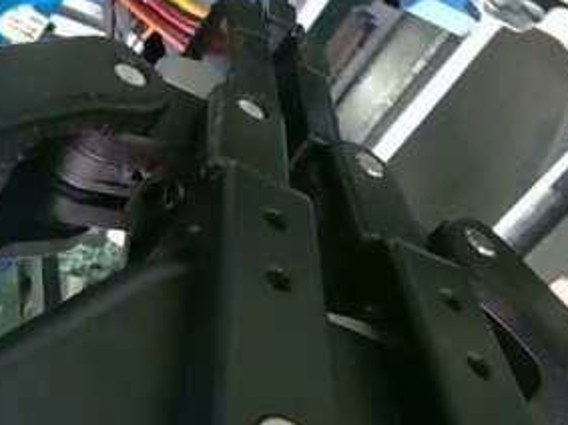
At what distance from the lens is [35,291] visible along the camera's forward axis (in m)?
0.349

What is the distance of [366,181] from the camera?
0.410 ft

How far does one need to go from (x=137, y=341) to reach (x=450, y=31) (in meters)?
0.126

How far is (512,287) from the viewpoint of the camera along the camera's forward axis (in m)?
0.116

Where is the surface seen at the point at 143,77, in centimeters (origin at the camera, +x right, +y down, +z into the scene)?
(-2.0, -1.9, 11.2)

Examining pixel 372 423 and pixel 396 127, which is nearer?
pixel 372 423

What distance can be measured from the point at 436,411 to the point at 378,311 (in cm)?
2.1

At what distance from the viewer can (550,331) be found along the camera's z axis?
11.0 centimetres

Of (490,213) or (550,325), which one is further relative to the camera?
(490,213)

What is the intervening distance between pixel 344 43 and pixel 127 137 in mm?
92

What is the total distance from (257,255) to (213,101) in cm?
4.1

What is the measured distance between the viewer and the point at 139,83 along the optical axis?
4.37 inches

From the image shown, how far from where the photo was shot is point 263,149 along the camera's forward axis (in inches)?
4.40

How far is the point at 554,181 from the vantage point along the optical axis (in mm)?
215

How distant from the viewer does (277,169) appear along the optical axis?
109mm

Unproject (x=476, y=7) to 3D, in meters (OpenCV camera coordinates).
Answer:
(0.044, -0.047, 0.183)

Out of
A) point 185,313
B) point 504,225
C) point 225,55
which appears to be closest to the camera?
point 185,313

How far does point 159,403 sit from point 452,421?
2.8cm

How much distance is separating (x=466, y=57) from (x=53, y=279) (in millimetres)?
226

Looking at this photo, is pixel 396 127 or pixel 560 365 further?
pixel 396 127

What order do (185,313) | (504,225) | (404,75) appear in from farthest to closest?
(504,225)
(404,75)
(185,313)

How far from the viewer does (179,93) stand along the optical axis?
0.119 metres

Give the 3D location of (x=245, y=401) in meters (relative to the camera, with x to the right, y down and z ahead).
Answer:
(-0.003, 0.015, 0.067)
